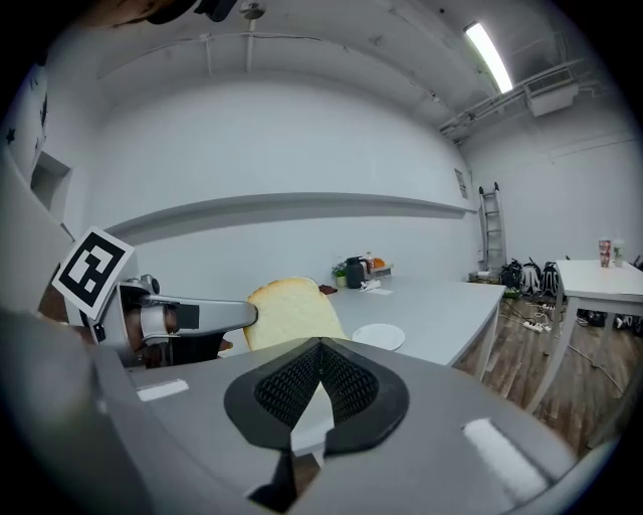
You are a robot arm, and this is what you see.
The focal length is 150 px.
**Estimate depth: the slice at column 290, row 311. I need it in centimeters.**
16.1 cm

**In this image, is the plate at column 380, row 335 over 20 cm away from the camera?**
yes

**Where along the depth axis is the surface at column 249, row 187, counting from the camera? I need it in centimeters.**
89.3 cm

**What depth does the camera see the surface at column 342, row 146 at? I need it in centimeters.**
114.0 cm

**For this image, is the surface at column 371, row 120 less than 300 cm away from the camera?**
yes

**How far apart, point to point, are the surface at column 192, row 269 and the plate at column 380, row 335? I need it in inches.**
46.4 in

